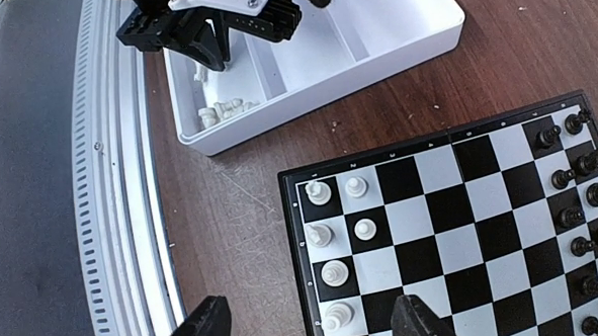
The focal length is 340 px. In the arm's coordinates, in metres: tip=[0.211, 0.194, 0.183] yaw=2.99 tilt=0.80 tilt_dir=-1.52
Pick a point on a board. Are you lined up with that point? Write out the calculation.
Board: at (463, 202)
Where the gripper would land if it went straight down: (355, 280)
Gap right in the image ≈ 0.085 m
Gap up in the image ≈ 0.051 m
Image right, in the arm's axes = (cos(yaw), sin(yaw)) = (cos(2.99), sin(2.99)) = (-0.989, 0.151)
Image up, in the arm's axes = (-sin(yaw), cos(yaw)) = (-0.151, -0.989)
Move = gap right × image right + gap up × image up = 0.085 × (-0.989, 0.151) + 0.051 × (-0.151, -0.989) = (-0.092, -0.038) m
Target = tip + move = (0.211, 0.194) + (-0.092, -0.038) = (0.119, 0.156) m
Length of the move = √((-0.092)² + (-0.038)²) = 0.100 m
Lined up (within 0.02 m)? 0.100 ≥ 0.02, so no
